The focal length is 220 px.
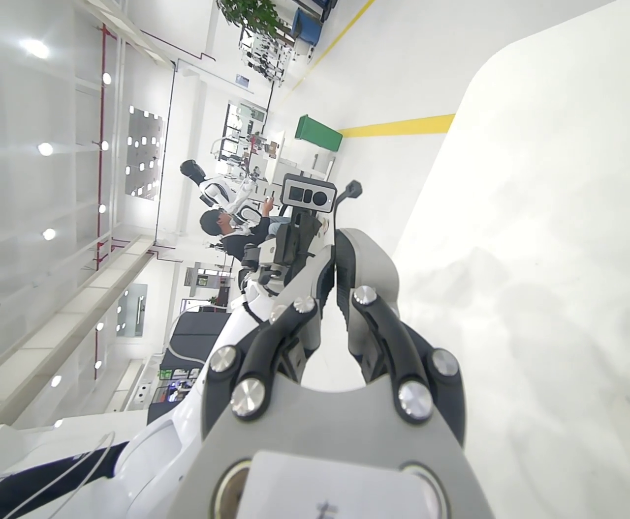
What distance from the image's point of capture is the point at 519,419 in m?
0.22

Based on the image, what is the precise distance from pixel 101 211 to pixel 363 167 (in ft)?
23.69

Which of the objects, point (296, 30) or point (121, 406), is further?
point (121, 406)

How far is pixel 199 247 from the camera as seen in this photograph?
267.31 inches

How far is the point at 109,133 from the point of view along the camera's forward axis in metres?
5.49

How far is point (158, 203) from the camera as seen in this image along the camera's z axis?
252.19 inches

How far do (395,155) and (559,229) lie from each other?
148.5 centimetres

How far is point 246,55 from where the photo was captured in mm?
5614

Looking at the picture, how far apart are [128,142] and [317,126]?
656.5 cm

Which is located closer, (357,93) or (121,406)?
(357,93)

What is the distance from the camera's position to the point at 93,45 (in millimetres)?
4648

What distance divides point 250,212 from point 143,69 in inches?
250.99

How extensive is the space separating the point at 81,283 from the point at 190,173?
5.71 metres

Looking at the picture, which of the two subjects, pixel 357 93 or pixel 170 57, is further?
pixel 170 57

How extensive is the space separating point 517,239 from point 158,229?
8245 millimetres

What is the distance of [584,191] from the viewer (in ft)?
0.70

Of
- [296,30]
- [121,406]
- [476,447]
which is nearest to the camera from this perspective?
[476,447]

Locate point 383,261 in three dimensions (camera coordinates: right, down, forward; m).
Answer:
(0.023, 0.009, 0.101)

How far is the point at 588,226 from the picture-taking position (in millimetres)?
207

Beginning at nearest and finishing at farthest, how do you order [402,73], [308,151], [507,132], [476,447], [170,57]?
[476,447] → [507,132] → [402,73] → [308,151] → [170,57]

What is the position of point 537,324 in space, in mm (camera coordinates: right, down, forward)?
(208, 84, 224)

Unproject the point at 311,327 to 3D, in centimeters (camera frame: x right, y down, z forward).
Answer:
(-0.9, 3.3, 8.5)

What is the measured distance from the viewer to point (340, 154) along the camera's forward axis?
2447 mm
